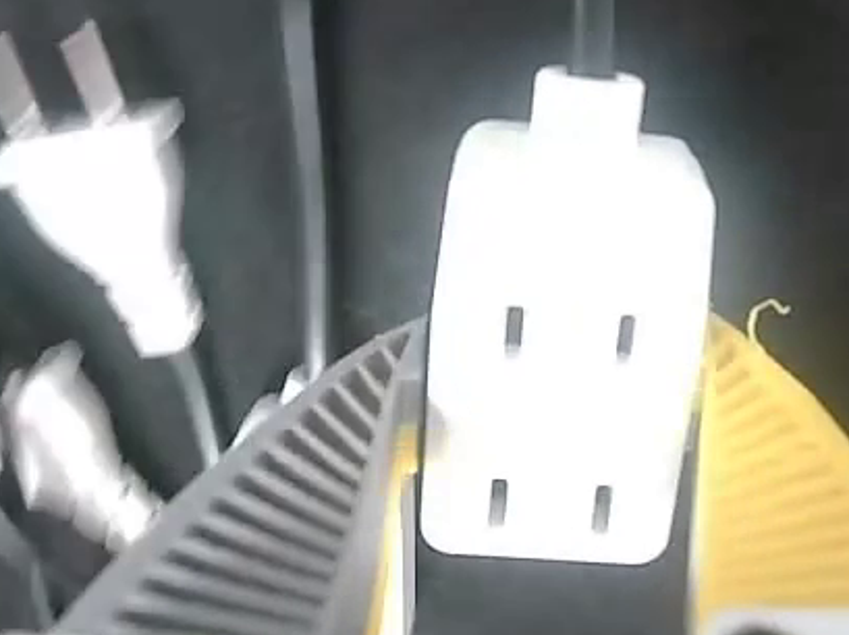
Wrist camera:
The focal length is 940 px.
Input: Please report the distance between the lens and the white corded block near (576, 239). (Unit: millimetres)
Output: ~113mm
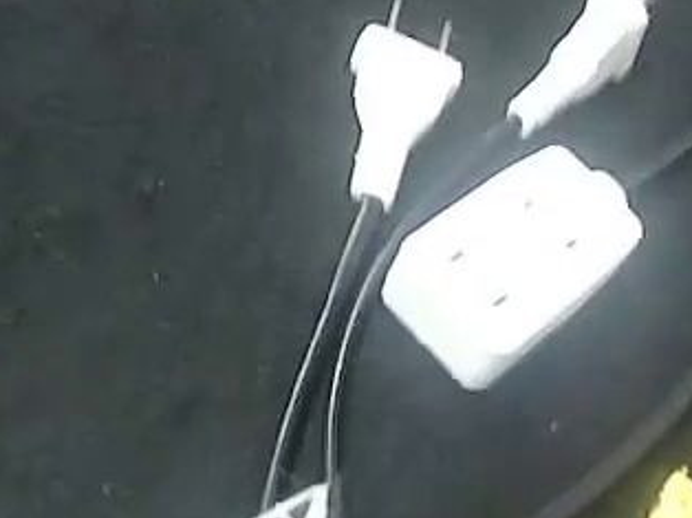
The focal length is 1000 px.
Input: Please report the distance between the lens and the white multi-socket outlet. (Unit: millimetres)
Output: ~187mm
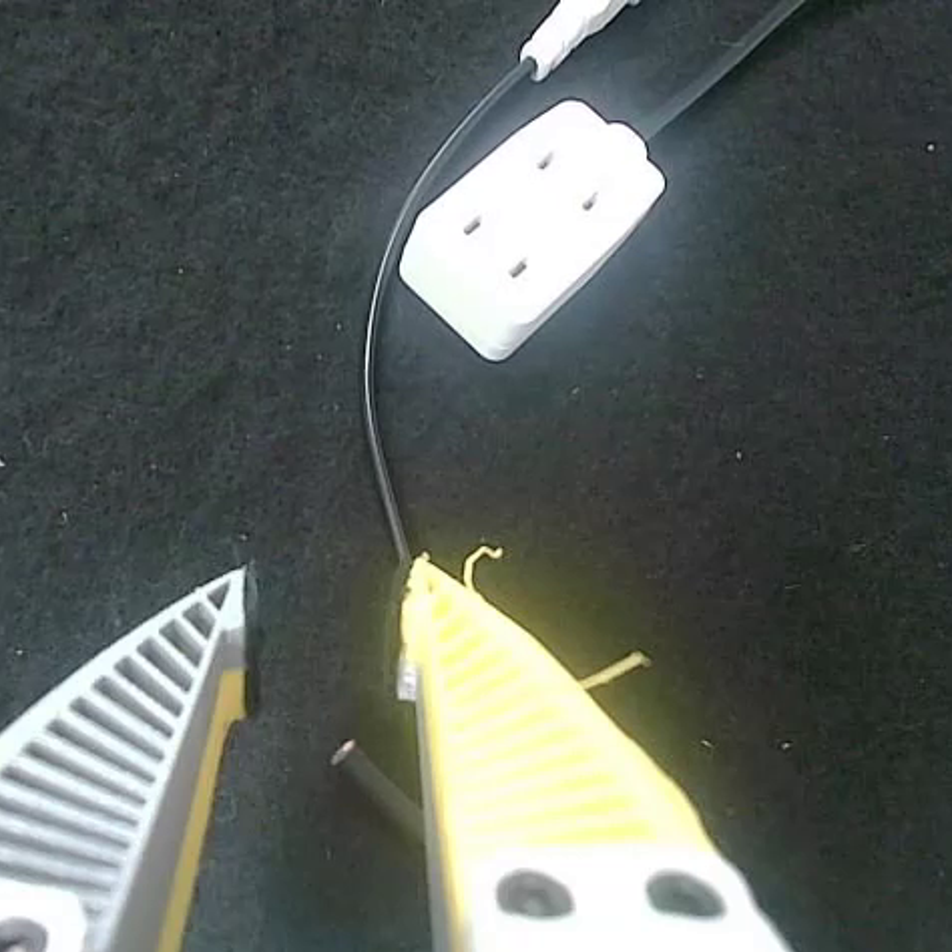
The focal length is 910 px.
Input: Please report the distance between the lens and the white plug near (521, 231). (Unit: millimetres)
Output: ~169mm
